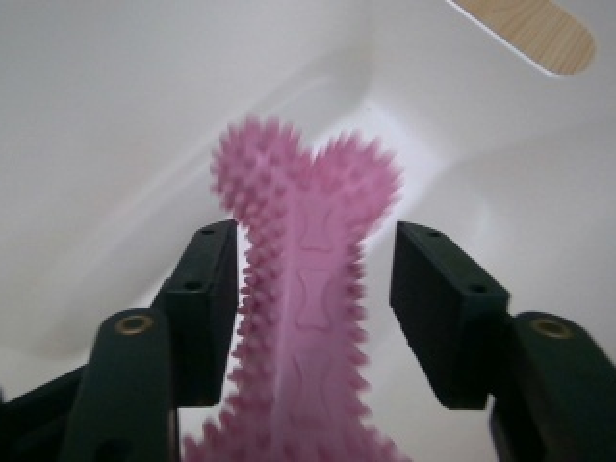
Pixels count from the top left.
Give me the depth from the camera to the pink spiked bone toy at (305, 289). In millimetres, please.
86

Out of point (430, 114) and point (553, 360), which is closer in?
point (553, 360)

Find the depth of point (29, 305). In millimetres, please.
197

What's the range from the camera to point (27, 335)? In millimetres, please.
192

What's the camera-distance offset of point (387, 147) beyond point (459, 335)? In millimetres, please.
188

